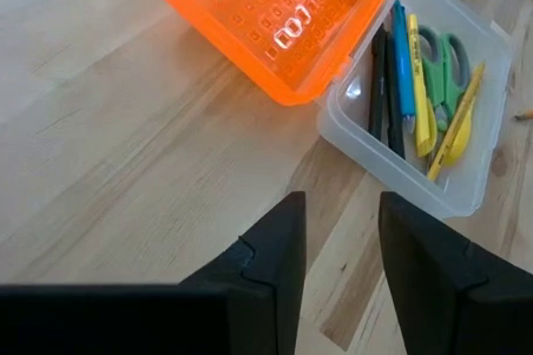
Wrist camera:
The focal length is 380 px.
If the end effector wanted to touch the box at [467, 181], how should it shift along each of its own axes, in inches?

right by 4.4 inches, then down by 2.9 inches, then forward by 7.0 inches

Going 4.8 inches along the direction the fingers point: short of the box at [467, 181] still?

yes

